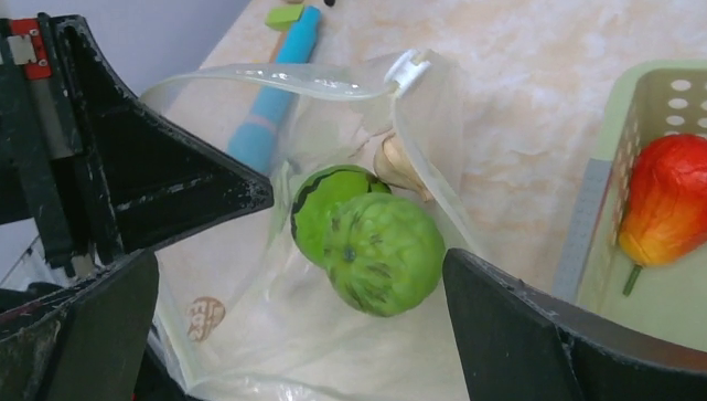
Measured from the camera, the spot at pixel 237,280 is 44 centimetres away.
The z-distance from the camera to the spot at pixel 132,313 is 12 centimetres.
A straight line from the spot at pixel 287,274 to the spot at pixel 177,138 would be 24 centimetres long.
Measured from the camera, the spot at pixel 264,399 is 38 centimetres away.
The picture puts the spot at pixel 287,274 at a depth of 42 centimetres.
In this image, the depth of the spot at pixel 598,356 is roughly 8 centimetres.
